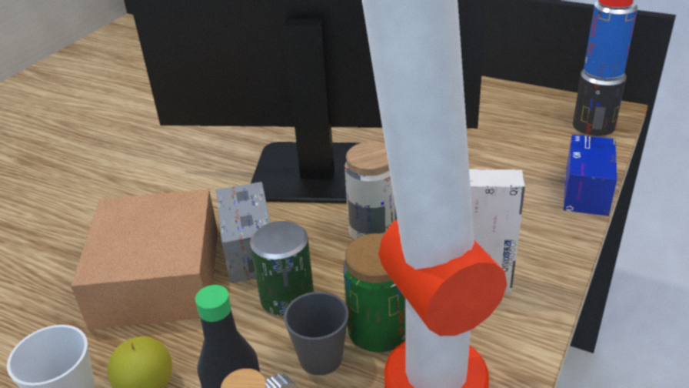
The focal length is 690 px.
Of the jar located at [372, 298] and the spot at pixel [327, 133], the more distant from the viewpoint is the spot at pixel [327, 133].
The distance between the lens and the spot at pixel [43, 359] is 81.3 cm.
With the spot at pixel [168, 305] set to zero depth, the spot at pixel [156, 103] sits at 22.3 cm.
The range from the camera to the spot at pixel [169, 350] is 88.6 cm.
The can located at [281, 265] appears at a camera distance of 86.3 cm.
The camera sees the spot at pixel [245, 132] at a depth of 130.8 cm.
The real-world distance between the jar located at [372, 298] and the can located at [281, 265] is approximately 13.0 cm.
